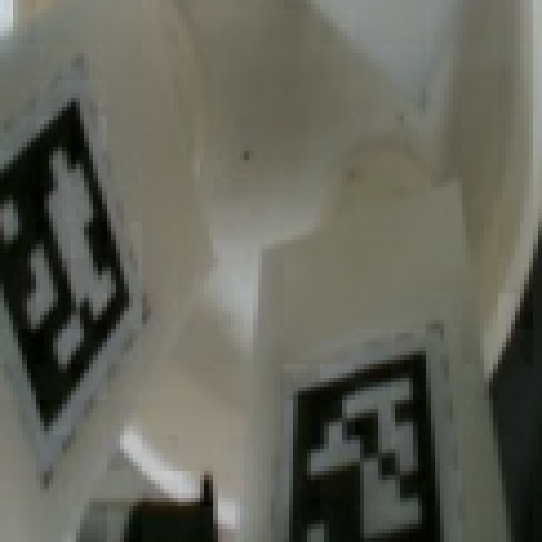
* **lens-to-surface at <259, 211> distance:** 16 centimeters
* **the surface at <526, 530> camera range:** 17 centimeters
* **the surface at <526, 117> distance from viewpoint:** 14 centimeters
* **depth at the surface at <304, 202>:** 16 centimeters
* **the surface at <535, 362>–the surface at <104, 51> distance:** 10 centimeters
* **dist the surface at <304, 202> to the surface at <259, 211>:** 1 centimeter
